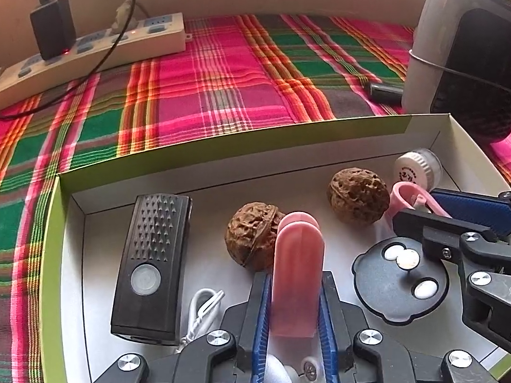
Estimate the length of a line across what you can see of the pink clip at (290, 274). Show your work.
Real span: about 1.8 cm
Edges: (273, 273), (321, 277)
Span in pixels = sqrt((321 - 273)^2 + (277 - 273)^2) = 48 px
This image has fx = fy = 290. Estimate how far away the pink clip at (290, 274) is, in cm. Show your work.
Depth = focal length * real span / span in pixels = 290 * 1.8 / 48 = 10.9 cm
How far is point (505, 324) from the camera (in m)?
0.062
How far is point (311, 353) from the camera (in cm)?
11.3
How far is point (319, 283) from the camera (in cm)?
10.5
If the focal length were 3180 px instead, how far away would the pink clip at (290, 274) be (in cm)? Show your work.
Depth = focal length * real span / span in pixels = 3180 * 1.8 / 48 = 119.2 cm
